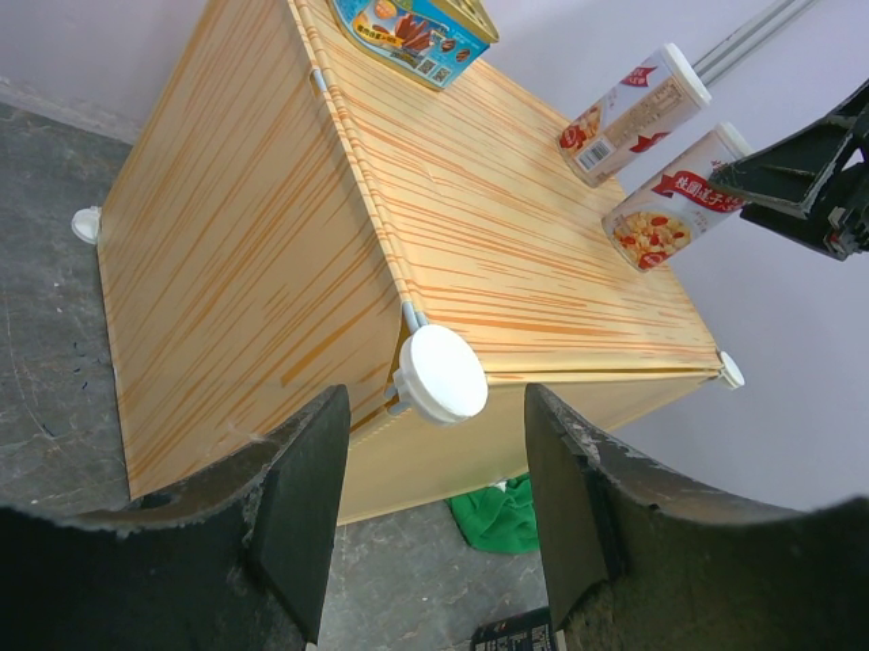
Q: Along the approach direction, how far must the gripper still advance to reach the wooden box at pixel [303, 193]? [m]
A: ~0.125 meters.
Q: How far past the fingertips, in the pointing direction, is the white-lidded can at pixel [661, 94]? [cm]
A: ~34.9 centimeters.
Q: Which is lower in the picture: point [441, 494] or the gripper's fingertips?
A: Point [441, 494].
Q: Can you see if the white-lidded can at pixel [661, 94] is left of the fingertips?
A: No.
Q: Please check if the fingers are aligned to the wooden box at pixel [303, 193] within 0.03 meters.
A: No.
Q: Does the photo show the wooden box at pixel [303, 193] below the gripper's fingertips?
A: No.
